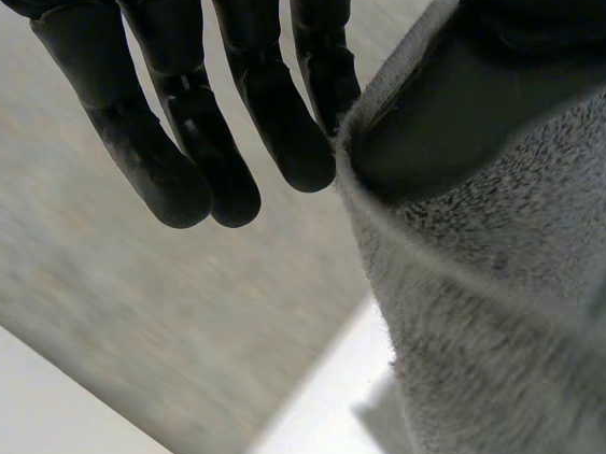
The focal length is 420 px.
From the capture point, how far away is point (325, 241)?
0.654 m

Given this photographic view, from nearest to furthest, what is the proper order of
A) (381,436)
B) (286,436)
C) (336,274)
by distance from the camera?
(381,436) → (286,436) → (336,274)

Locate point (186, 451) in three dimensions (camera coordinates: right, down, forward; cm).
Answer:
(-17.0, 32.9, 61.1)

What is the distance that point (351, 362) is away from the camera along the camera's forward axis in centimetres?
54.8

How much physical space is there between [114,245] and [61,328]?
0.137 m

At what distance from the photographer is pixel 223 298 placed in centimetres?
62.7

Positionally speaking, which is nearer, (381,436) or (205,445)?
(381,436)

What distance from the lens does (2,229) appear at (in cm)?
58.6

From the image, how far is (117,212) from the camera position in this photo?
1.997 feet

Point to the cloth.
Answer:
[496, 326]

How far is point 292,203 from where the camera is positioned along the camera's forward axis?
64.8 centimetres

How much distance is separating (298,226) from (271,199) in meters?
0.058

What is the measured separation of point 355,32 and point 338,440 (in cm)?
58.5

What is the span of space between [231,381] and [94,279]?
249 mm

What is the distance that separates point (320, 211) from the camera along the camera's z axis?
2.146 ft

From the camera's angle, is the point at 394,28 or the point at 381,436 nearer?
the point at 381,436

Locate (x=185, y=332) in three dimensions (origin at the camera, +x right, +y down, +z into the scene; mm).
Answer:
(-172, 156, 617)

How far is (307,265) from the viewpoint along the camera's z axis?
2.125 ft
